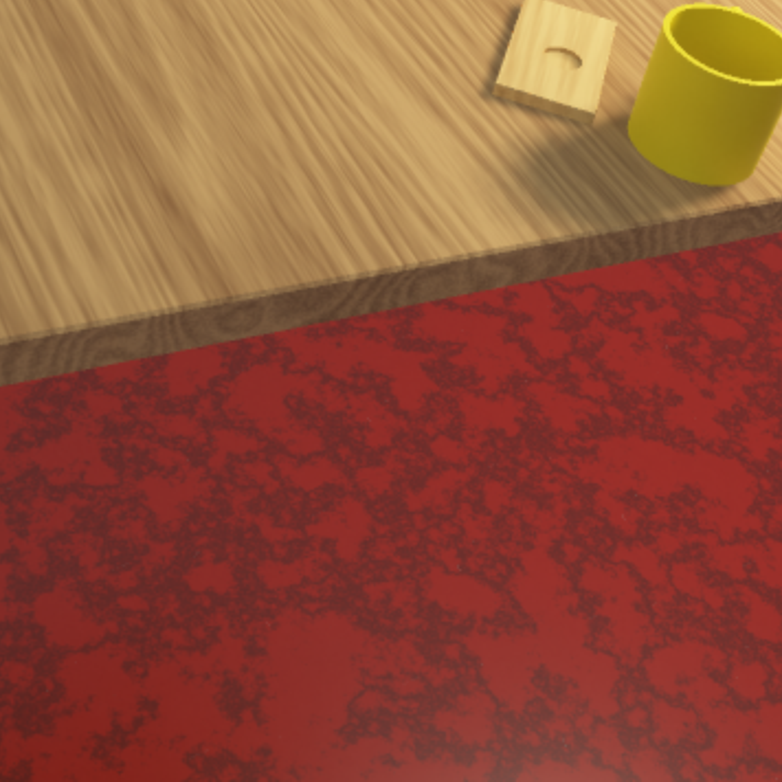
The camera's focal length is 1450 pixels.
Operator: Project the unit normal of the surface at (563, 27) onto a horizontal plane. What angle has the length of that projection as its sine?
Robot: 0°.
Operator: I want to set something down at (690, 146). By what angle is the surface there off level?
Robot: 89°.
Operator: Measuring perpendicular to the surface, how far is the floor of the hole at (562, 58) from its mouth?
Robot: 4 millimeters.
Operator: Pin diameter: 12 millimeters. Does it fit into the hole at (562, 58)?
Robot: Yes.
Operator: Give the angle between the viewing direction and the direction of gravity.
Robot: 46°.
